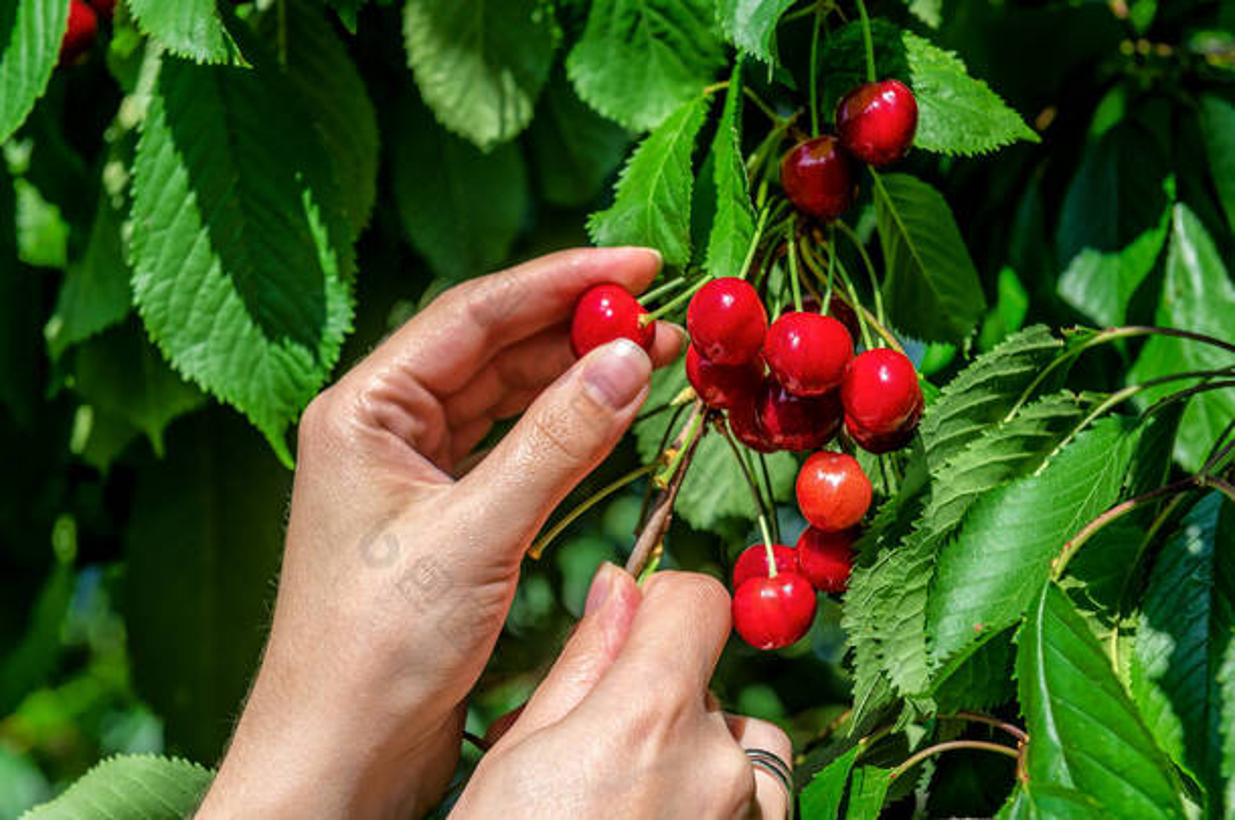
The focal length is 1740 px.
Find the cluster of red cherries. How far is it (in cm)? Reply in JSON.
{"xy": [794, 375], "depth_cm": 40.9}
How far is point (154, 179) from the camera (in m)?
0.500
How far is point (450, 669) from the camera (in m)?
0.449
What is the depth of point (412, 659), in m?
0.445
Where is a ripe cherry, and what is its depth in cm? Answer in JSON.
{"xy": [881, 399], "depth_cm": 40.9}
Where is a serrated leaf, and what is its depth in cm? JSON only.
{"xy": [241, 241], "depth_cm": 49.7}
